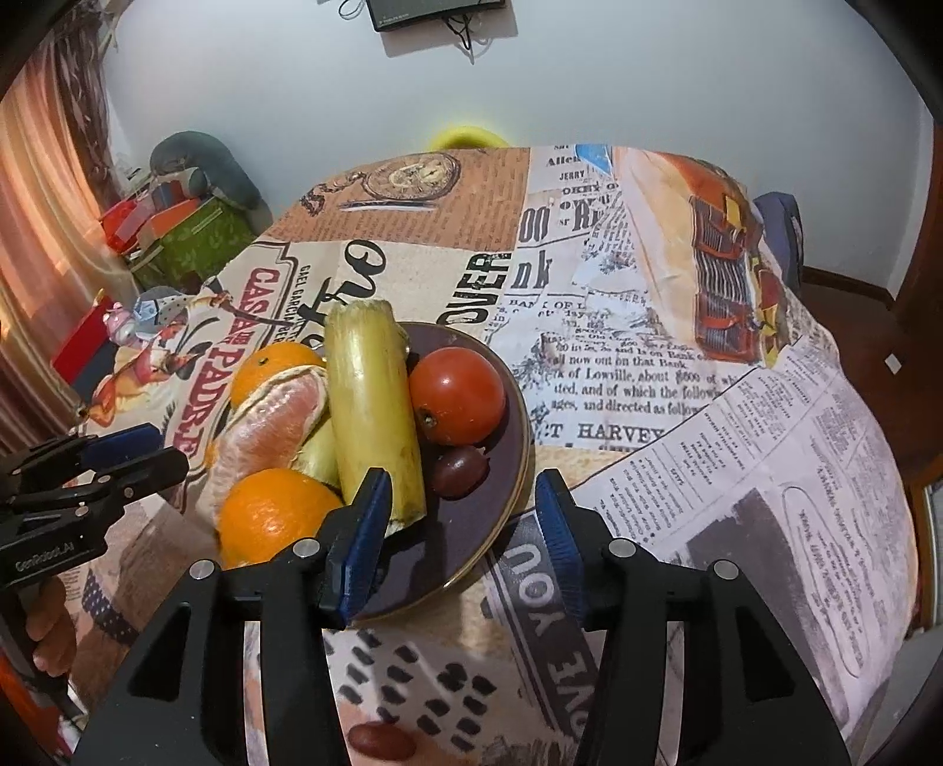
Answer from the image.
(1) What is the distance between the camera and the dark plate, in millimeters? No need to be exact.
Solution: 144 mm
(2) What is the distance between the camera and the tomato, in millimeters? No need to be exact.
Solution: 160 mm
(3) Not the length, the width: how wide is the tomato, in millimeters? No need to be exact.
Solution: 43 mm
